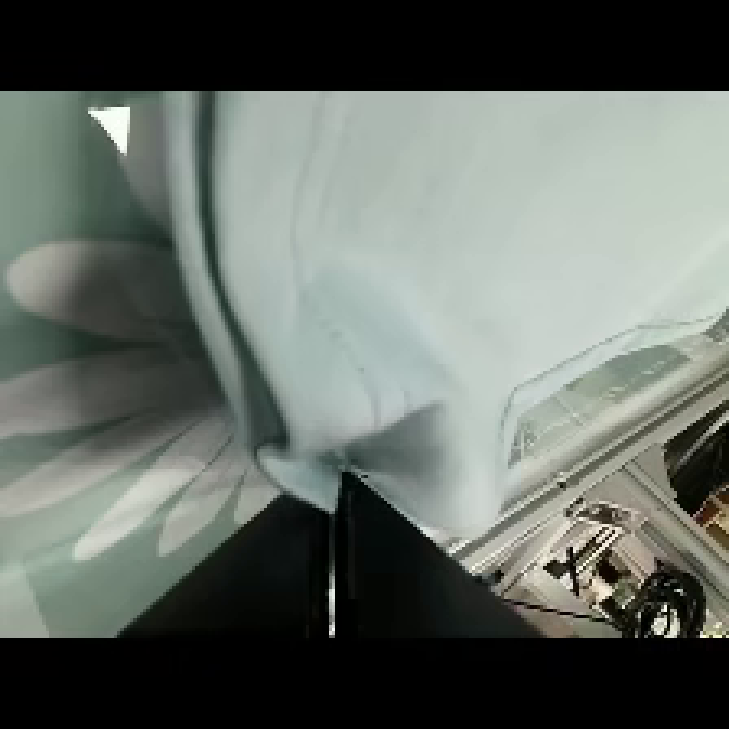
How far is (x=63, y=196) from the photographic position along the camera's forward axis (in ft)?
0.272

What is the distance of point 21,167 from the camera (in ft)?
0.256

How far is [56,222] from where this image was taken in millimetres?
85

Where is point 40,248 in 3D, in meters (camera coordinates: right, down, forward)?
(-0.033, -0.014, 0.086)

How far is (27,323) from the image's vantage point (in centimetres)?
9.3

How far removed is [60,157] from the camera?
3.13 inches

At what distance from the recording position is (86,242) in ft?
0.292

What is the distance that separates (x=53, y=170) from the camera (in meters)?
0.080

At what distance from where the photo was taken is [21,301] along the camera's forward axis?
9.0 cm

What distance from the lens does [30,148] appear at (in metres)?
0.077

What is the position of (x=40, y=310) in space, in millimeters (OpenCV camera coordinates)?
(-35, -8, 92)
